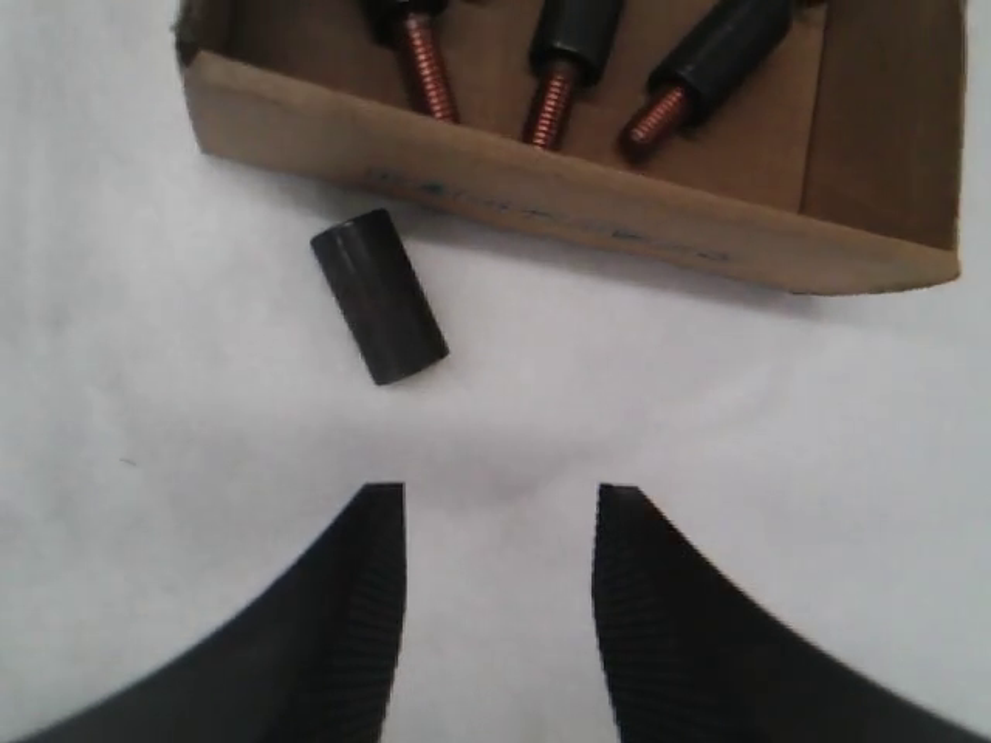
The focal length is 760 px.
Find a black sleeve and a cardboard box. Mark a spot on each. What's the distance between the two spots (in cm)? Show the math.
Black sleeve: at (380, 299), depth: about 16.0 cm
Cardboard box: at (558, 192), depth: about 14.2 cm
Offset in the image plane: about 4.1 cm
Depth offset = 16.0 - 14.2 = 1.8 cm
Total distance = sqrt(offset in the image plane^2 + depth offset^2) = sqrt(4.1^2 + 1.8^2) = 4.5 cm
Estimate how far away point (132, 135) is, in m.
0.160
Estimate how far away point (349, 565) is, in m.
0.089
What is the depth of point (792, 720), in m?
0.061
